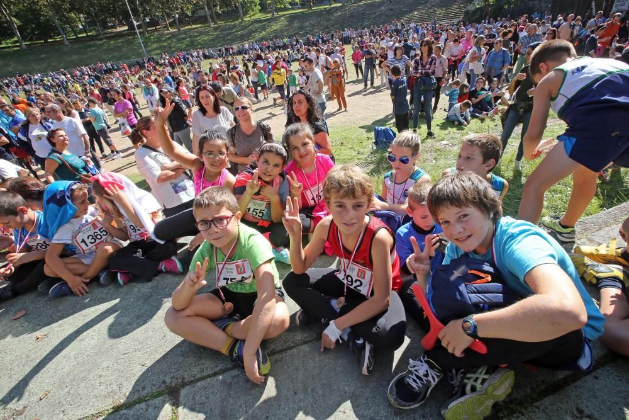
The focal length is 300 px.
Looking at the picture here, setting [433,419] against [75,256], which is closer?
[433,419]

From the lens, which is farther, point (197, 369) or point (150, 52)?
point (150, 52)

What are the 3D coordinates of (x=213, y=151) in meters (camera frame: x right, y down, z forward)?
(-1.17, -0.68, 3.47)

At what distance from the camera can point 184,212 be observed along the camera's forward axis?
360 cm

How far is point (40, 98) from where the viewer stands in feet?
37.3

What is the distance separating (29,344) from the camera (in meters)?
2.89

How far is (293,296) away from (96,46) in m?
67.7

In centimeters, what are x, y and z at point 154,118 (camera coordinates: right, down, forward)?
(-215, -123, 402)

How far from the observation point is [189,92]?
13.0m

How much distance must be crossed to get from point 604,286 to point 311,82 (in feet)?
27.1

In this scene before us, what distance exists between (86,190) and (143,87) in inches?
462

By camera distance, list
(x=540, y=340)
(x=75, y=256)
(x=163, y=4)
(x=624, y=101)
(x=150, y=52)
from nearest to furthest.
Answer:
(x=540, y=340) → (x=624, y=101) → (x=75, y=256) → (x=150, y=52) → (x=163, y=4)

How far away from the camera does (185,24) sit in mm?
65188

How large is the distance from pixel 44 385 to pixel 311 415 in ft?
7.40

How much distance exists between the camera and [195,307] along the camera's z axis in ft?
7.72

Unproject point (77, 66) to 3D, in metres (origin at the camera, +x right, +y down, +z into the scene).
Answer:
(-34.40, -20.78, 43.31)

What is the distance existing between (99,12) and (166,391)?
77001 mm

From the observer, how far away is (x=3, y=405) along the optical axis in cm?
233

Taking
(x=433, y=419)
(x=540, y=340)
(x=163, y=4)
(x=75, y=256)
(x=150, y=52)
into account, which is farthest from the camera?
(x=163, y=4)

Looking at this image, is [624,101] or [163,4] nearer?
[624,101]

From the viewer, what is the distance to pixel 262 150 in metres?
3.29

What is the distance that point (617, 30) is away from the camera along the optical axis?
446 inches

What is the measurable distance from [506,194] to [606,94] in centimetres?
216
